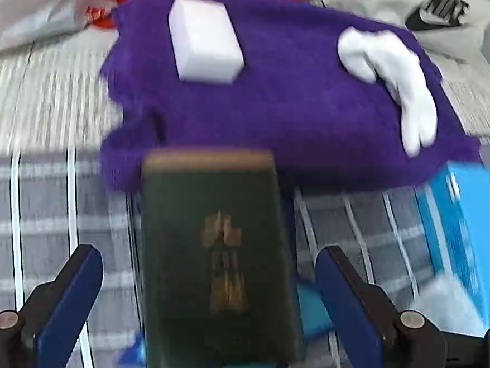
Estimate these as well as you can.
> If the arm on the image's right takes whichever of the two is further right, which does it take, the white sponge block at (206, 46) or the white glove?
the white glove
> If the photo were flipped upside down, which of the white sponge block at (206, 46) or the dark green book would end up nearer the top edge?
the dark green book
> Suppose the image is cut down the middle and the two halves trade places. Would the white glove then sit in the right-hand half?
no
